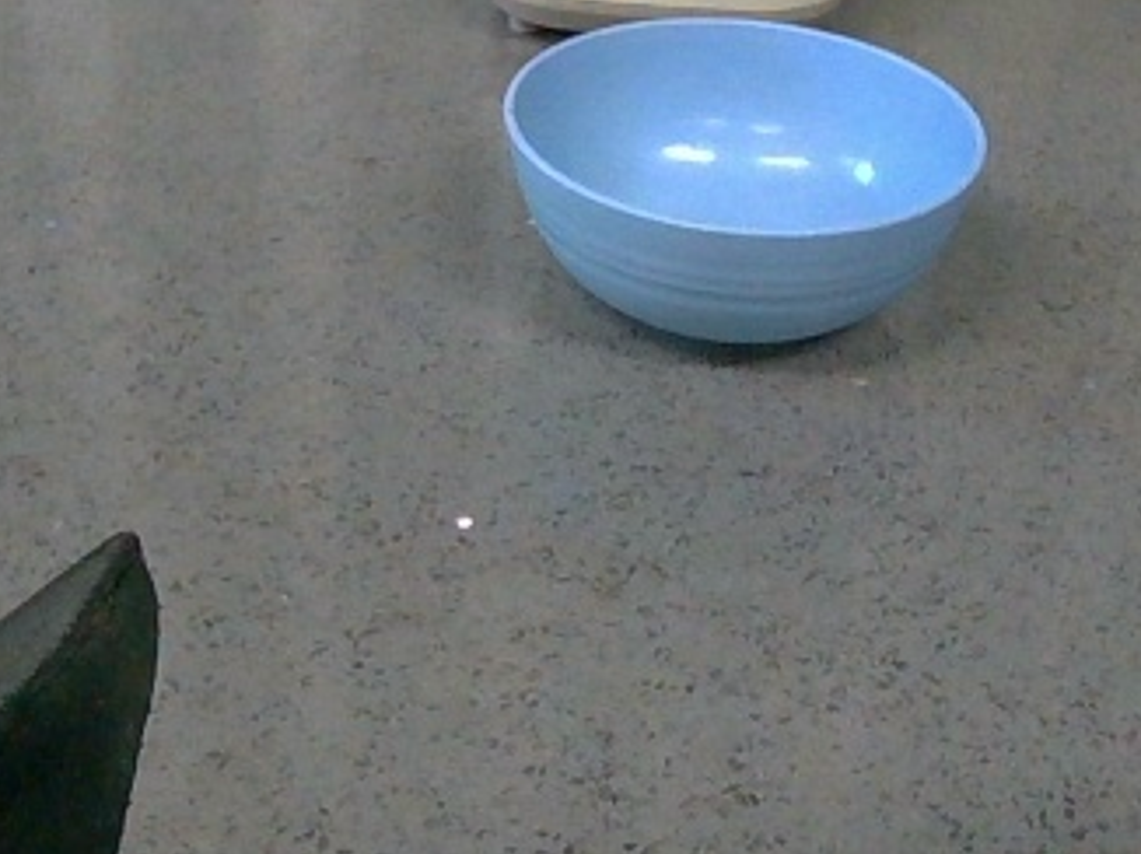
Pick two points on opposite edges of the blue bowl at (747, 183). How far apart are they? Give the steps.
Real size ≈ 12.3 cm
Opposite edges: (519, 180), (971, 180)
Size in pixels = 971 − 519 = 452 px
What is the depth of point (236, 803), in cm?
26.1
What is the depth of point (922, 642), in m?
0.300
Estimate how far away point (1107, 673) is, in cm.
29.4
